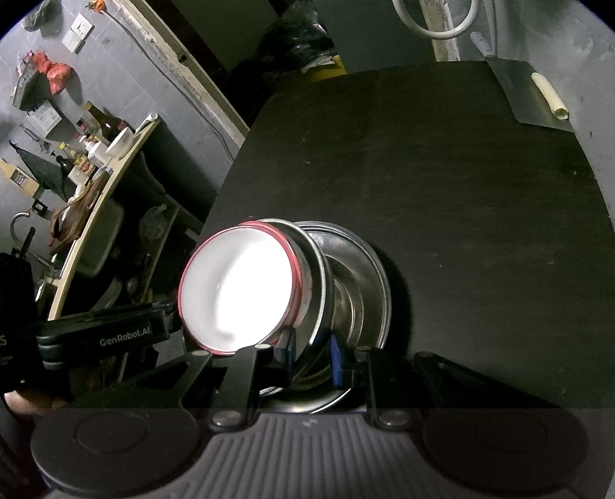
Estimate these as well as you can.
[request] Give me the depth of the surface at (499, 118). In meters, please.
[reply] 0.251 m
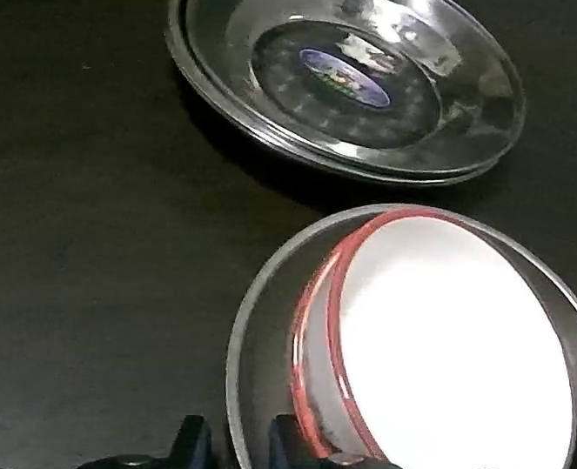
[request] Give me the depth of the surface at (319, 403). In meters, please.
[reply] 0.126 m
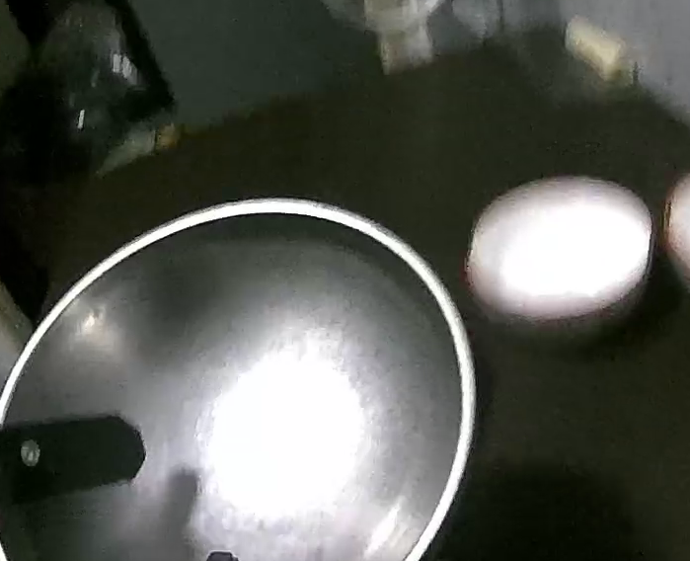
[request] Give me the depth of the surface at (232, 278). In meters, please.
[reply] 0.195 m
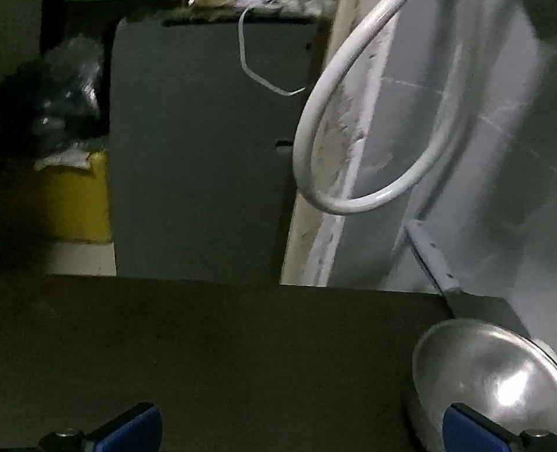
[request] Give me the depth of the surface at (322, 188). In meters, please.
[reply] 0.596 m
